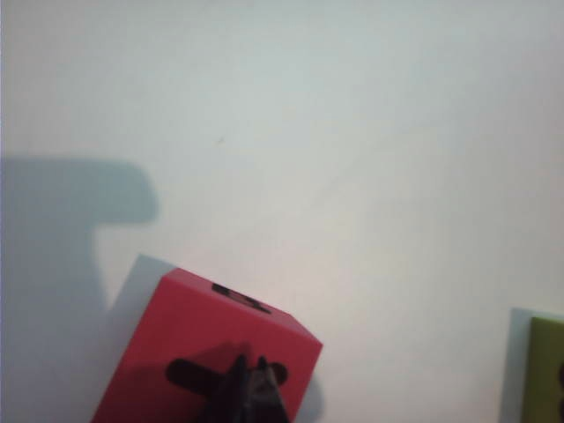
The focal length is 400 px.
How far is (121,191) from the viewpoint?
0.162 m

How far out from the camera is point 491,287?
7.31 inches

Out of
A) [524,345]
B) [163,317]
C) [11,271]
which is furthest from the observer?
[524,345]

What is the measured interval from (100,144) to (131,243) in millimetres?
42

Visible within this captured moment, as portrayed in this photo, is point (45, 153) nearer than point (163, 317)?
No

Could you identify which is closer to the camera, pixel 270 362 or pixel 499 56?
pixel 270 362

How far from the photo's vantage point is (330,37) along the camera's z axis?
186 millimetres

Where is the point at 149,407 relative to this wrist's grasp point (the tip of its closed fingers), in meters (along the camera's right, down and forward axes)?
(-0.028, 0.014, 0.013)

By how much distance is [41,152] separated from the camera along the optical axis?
0.158 meters

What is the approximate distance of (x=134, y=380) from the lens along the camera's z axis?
4.23 inches

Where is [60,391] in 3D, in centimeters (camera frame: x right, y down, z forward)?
(-8.5, 6.7, 14.9)

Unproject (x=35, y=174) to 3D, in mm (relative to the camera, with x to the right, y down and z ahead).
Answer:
(-99, -15, 157)

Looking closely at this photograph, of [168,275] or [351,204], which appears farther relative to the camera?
[351,204]

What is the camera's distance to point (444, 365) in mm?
177

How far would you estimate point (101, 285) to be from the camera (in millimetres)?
156

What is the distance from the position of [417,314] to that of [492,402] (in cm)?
5.2

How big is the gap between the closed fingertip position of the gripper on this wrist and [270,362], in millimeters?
21

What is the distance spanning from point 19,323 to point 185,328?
0.268 feet

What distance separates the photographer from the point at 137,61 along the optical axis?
0.554ft

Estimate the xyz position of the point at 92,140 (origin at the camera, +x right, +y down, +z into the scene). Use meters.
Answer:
(-0.079, -0.029, 0.162)

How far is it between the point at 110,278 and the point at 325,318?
8.8cm

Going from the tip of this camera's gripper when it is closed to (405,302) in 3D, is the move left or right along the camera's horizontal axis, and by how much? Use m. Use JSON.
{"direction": "right", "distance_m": 0.061}

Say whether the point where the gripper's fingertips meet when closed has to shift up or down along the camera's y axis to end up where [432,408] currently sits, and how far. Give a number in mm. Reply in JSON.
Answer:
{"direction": "down", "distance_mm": 47}

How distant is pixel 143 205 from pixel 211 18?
3.46 inches

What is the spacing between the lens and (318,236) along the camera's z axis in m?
0.174

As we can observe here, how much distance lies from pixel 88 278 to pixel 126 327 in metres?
0.024

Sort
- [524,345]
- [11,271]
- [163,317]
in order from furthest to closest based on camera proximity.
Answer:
[524,345], [11,271], [163,317]
